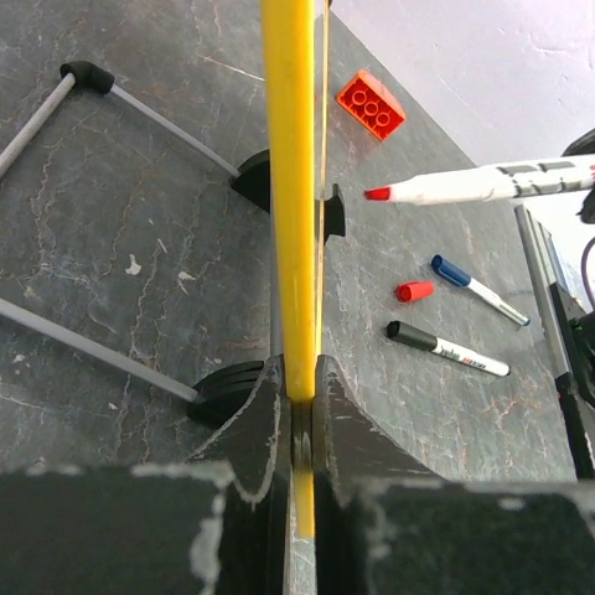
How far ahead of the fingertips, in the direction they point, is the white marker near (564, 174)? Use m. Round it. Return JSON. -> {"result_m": 0.04}
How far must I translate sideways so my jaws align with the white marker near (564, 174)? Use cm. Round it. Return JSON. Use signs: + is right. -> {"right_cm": 7}
